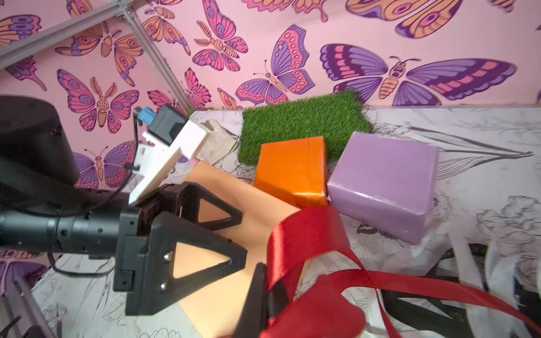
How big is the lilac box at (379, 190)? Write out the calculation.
Actual size ≈ 14.4 cm
Endpoints: (369, 225), (396, 139)
Apparent size = √((396 - 369)² + (225 - 139)²) = 90 px
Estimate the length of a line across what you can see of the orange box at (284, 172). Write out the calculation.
Actual size ≈ 13.3 cm
Endpoints: (256, 173), (325, 171)
Apparent size = √((325 - 256)² + (173 - 171)²) = 69 px
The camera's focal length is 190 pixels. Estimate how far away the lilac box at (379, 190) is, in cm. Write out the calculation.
Depth = focal length · actual size / apparent size = 190 · 14.4 / 90 = 30.4 cm
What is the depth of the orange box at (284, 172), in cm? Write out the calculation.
Depth = focal length · actual size / apparent size = 190 · 13.3 / 69 = 36.6 cm
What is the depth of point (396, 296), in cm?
24.6
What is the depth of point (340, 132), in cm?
44.2
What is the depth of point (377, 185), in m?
0.287
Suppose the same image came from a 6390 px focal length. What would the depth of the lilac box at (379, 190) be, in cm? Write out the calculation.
Depth = focal length · actual size / apparent size = 6390 · 14.4 / 90 = 1022.4 cm
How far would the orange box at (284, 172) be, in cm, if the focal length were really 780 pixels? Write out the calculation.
Depth = focal length · actual size / apparent size = 780 · 13.3 / 69 = 150.3 cm
